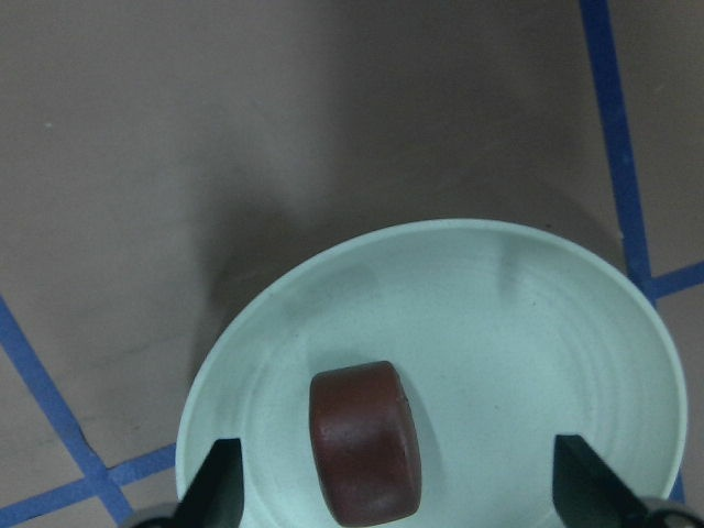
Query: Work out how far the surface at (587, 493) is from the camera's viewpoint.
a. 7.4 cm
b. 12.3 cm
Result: b
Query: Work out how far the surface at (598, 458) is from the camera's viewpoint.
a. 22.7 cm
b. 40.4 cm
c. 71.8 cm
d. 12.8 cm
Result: d
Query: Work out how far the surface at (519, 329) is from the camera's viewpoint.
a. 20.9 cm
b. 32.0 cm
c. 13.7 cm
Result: a
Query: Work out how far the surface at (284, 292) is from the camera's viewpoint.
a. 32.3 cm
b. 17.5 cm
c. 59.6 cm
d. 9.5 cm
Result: b
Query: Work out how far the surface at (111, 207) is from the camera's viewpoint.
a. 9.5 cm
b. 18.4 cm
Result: b
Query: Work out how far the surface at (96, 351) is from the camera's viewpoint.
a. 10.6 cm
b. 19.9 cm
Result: b
